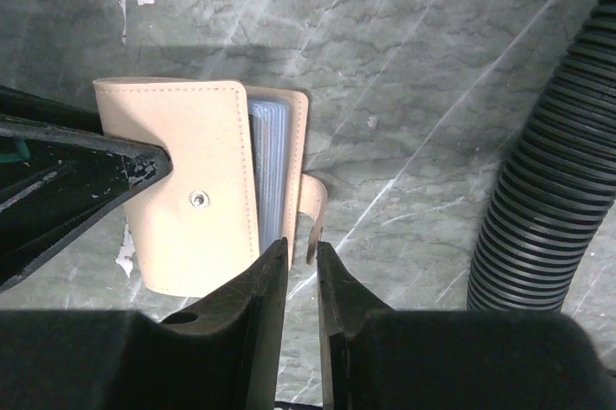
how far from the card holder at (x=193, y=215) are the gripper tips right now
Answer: About 2.2 inches
